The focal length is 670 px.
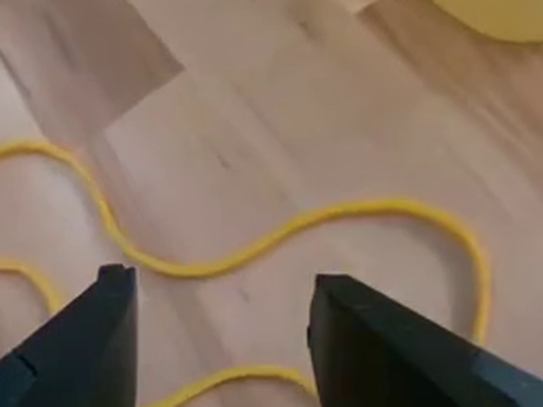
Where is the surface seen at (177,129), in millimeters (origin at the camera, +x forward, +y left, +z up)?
(178, 26, 20)

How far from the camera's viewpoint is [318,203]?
16.5cm

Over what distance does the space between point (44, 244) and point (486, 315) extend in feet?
0.356

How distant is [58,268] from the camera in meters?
0.169

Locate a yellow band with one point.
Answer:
(205,268)

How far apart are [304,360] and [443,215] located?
0.148 feet

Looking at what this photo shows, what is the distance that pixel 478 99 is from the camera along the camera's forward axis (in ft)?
0.553

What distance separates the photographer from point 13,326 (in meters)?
0.165

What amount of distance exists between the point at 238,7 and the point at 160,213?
0.213 feet

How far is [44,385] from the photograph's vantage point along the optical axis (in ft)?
0.211

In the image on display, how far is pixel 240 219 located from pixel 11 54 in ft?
0.310

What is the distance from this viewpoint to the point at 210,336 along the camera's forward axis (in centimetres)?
15.7

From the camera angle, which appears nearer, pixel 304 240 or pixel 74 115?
pixel 304 240

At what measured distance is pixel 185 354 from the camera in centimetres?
15.6

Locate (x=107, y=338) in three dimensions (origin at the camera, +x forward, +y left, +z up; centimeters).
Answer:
(7.7, 1.9, -1.6)

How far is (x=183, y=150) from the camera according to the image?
176 mm

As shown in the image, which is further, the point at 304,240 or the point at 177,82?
the point at 177,82
